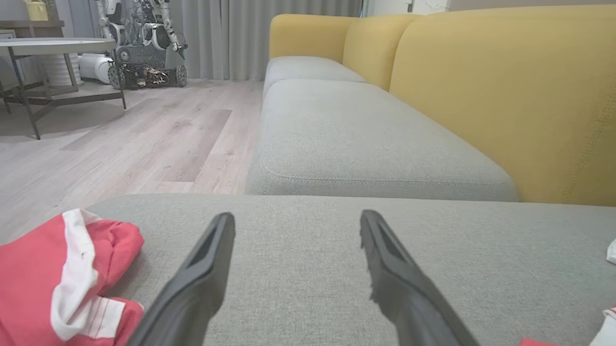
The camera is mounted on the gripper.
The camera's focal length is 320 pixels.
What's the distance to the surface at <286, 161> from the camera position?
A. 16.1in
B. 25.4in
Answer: B
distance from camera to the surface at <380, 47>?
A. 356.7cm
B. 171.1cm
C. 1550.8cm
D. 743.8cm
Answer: B
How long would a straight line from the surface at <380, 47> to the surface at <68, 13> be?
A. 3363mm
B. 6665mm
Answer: A
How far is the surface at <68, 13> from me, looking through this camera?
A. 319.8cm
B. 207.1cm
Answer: A
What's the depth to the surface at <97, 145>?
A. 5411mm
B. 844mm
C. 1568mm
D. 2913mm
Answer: C
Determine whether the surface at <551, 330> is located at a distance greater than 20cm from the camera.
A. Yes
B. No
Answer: A
